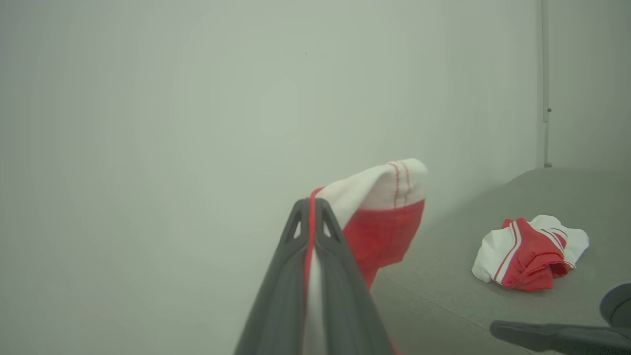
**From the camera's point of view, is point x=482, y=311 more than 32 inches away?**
no

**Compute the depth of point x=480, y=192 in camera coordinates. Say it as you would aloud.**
forty-four inches

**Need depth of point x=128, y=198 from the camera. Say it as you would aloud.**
seventeen inches

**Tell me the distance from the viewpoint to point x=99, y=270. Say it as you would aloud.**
sixteen inches

